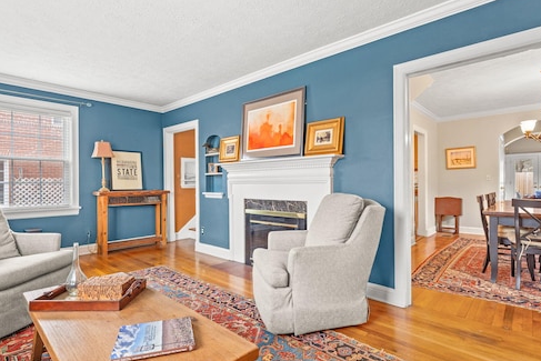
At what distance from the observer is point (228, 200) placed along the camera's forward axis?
176 inches

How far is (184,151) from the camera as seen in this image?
5995 mm

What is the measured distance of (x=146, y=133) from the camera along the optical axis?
209 inches

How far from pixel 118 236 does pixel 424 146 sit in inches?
227

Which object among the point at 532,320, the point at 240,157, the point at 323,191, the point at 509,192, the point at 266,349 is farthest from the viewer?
the point at 509,192

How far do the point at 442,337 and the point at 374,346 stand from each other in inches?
20.4

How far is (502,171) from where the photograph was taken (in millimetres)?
6129

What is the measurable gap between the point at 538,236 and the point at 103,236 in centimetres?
532

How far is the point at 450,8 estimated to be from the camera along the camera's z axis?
244cm

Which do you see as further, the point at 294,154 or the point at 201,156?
the point at 201,156

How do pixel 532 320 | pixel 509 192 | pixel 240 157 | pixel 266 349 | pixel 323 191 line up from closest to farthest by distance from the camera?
pixel 266 349
pixel 532 320
pixel 323 191
pixel 240 157
pixel 509 192

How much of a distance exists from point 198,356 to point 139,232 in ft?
14.9

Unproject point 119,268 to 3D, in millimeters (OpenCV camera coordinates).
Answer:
(-1879, 1094, 3791)

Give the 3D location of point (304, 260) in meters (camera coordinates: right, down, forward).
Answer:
(0.23, 0.55, 2.10)

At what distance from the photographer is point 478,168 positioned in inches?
248

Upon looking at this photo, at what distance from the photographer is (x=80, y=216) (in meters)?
4.54

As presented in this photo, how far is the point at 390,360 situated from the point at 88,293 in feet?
5.63

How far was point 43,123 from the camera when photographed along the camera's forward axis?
4253 millimetres

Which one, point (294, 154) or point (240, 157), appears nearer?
point (294, 154)

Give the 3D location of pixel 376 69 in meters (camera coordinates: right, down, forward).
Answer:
(0.95, -1.00, 2.88)

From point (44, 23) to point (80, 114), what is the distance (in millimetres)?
2161

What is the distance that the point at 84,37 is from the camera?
287cm
